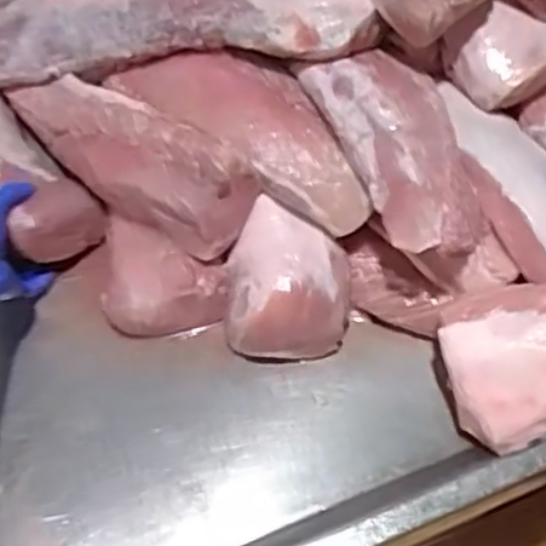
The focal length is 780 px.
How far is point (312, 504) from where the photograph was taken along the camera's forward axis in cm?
73.0

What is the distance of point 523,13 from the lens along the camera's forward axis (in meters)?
0.778

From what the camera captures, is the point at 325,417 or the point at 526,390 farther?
the point at 325,417

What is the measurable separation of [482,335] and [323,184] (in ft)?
0.692

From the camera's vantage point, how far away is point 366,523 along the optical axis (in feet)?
2.276

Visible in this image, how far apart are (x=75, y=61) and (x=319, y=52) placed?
29.6cm

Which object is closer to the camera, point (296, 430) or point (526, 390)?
point (526, 390)

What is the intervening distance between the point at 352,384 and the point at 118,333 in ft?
0.817

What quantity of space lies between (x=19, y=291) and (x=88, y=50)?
0.901 feet

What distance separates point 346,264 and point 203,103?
0.222 meters

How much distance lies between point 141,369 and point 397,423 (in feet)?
0.865

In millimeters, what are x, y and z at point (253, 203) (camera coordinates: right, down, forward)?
(-19, -70, 790)

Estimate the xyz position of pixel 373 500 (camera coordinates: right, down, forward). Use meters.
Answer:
(0.092, 0.204, 0.720)

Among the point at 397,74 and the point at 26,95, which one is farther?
the point at 26,95

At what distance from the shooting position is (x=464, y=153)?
0.743 m

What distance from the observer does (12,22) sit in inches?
35.33

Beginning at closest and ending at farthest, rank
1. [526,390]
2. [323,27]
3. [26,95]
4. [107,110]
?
[526,390], [323,27], [107,110], [26,95]

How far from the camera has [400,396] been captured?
77.5 cm

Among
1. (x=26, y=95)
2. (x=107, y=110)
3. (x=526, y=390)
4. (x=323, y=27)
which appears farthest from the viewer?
(x=26, y=95)

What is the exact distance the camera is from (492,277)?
744 mm

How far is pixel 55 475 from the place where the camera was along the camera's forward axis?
0.755 meters

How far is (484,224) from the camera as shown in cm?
73.1

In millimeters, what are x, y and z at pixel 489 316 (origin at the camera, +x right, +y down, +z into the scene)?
(199, 40, 708)
